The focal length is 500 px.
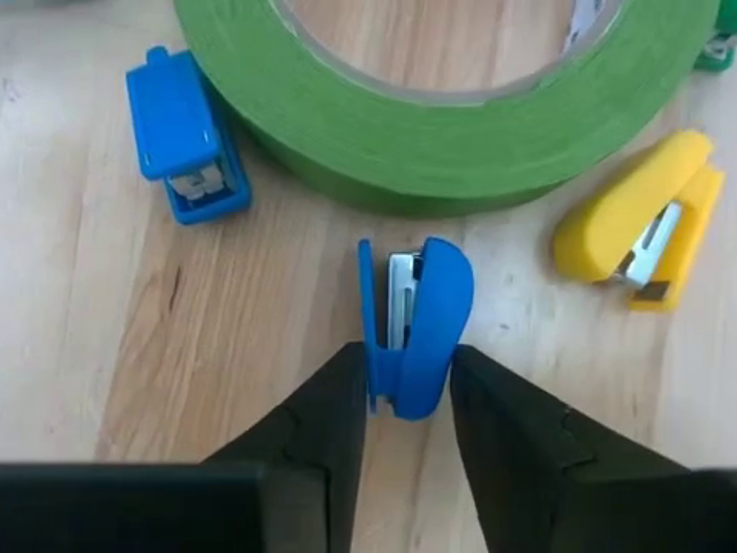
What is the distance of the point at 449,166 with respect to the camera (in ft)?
0.327

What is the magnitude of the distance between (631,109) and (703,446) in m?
0.082

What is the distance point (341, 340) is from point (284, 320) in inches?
0.57

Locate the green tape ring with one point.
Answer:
[447, 92]

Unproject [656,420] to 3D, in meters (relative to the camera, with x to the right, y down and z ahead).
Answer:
(0.070, 0.035, 0.120)

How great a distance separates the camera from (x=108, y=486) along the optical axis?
0.035 m

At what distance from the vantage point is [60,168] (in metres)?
0.123

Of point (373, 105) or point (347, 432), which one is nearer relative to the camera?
point (347, 432)

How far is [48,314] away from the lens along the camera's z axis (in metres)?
0.120

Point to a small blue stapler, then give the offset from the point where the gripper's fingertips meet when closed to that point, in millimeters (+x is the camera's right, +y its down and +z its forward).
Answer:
(409, 326), offset (-1, -9, -3)

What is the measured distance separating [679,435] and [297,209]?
0.108 meters

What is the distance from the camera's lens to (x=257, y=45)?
0.102m

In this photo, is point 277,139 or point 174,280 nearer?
point 277,139

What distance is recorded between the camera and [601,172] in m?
0.124

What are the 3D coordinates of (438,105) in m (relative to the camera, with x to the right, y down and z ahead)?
(0.014, -0.034, 0.101)

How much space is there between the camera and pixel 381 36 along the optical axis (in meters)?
0.127

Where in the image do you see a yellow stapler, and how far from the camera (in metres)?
[642,225], 0.108 metres

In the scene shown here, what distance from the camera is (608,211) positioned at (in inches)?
4.24

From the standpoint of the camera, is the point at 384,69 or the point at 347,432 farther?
the point at 384,69

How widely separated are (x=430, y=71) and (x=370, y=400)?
8.2cm
